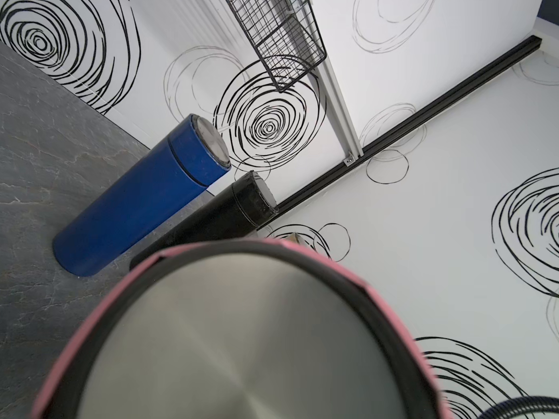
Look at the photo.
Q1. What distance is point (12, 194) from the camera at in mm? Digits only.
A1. 262

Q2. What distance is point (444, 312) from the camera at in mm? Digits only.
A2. 710

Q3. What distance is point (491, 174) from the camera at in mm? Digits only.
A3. 785

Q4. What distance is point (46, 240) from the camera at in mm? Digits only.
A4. 273

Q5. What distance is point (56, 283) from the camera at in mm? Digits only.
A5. 262

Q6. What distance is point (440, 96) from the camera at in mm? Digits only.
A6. 900

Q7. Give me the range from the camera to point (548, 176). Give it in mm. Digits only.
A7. 733

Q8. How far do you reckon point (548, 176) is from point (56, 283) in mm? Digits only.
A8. 997

